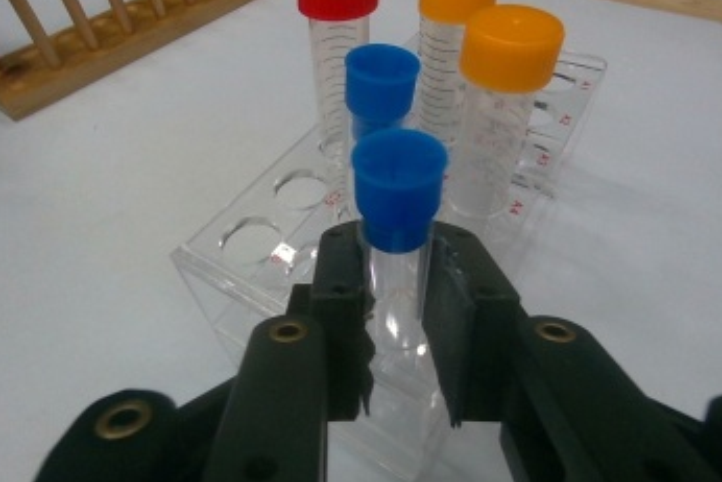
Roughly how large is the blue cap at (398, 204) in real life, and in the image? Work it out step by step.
Actual size ≈ 1.9 cm
Endpoints: (398, 130), (398, 251)
Apparent size = 251 - 130 = 121 px
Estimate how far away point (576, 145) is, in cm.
25.1
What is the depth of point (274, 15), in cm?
38.7
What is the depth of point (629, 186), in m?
0.228
